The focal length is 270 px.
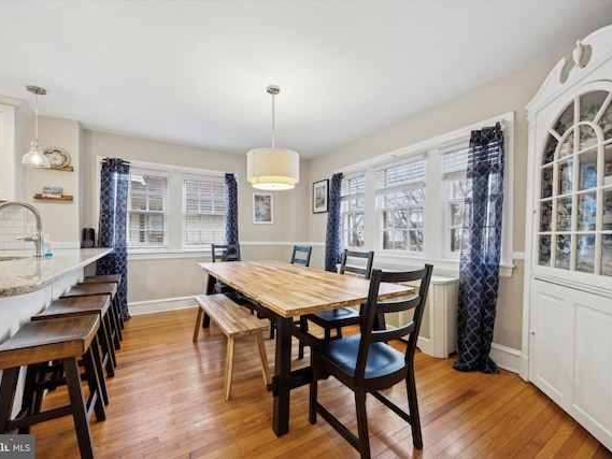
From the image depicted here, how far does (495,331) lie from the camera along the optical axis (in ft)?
7.84

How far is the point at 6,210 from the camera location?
2997mm

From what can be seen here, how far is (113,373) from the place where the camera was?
2.17 metres

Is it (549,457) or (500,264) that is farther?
(500,264)

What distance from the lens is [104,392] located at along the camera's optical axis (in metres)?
1.82

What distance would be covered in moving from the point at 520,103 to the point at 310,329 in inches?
119

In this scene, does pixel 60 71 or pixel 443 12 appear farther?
pixel 60 71

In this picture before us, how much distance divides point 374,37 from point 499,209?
1.70 m

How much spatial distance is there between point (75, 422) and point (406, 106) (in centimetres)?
350

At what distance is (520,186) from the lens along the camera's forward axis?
2263 mm

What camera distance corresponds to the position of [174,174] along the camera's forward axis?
4.14 m

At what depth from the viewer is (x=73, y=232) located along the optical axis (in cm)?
326

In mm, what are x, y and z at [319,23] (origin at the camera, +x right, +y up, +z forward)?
(90, 1340, 1758)

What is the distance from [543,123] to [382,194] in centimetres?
180

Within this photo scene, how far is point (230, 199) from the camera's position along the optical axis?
4383 millimetres

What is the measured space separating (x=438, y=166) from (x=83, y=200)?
4375 millimetres

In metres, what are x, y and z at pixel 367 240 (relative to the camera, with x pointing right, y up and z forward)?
(0.86, -0.15, 3.79)

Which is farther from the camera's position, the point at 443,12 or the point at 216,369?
the point at 216,369

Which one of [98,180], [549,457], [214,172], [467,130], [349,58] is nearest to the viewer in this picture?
[549,457]

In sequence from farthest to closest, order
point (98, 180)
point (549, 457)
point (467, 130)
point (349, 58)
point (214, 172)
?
point (214, 172), point (98, 180), point (467, 130), point (349, 58), point (549, 457)

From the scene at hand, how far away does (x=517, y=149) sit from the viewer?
2.28m

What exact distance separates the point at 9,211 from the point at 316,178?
404 cm

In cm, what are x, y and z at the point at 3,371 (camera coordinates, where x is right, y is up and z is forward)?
(-126, -59, 112)
